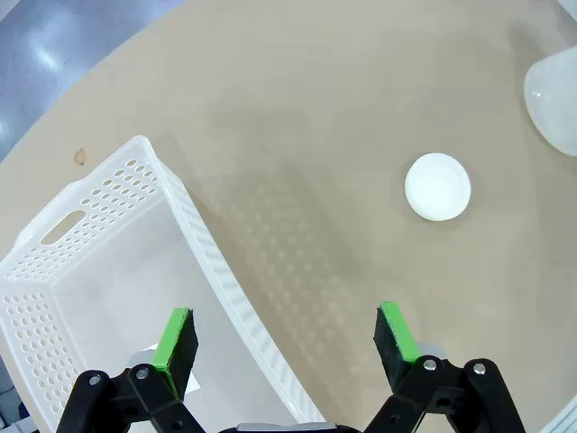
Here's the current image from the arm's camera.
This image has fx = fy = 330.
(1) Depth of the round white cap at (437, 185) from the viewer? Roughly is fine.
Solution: About 9in
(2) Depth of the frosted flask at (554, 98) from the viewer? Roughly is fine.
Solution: About 10in
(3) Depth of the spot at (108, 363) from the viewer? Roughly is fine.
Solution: About 10in
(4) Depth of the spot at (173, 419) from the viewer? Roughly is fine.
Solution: About 3in
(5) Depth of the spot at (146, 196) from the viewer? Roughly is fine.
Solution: About 10in
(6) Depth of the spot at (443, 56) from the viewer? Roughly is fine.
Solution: About 10in
